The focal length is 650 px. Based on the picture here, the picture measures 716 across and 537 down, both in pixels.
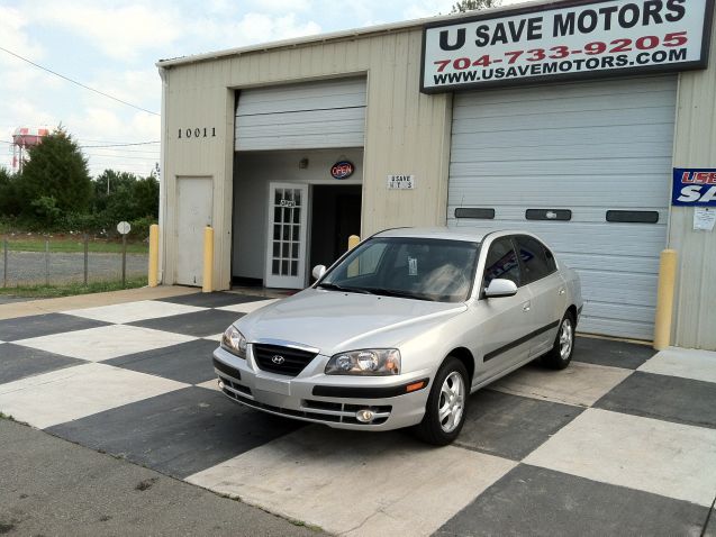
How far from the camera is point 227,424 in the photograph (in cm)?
526

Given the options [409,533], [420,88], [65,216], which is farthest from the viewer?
[65,216]

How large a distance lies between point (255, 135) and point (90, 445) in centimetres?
941

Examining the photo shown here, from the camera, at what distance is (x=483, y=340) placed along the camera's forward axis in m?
5.18

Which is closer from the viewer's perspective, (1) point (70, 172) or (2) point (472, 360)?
(2) point (472, 360)

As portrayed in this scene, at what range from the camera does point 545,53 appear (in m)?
9.43

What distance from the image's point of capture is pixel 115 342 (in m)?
8.35

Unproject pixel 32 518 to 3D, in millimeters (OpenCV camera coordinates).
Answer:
(-1835, 1408, 3670)

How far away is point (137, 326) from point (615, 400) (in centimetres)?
658

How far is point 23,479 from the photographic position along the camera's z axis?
13.8 feet

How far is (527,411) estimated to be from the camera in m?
5.69

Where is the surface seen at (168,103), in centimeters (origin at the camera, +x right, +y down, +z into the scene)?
(-419, -363, 1438)

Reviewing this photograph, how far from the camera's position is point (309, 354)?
14.5 ft

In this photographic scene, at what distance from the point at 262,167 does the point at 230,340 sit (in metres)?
10.6

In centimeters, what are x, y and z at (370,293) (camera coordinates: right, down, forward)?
(10, 21, 550)

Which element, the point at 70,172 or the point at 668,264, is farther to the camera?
the point at 70,172

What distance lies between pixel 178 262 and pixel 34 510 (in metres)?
10.9

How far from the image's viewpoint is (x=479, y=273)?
18.0 ft

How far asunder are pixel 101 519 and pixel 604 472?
319 cm

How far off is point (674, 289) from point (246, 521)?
7.06m

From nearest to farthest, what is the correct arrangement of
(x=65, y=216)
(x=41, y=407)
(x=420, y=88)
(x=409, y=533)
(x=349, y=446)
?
(x=409, y=533) → (x=349, y=446) → (x=41, y=407) → (x=420, y=88) → (x=65, y=216)

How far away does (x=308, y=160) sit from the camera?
1423 cm

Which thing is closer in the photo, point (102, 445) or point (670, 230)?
point (102, 445)
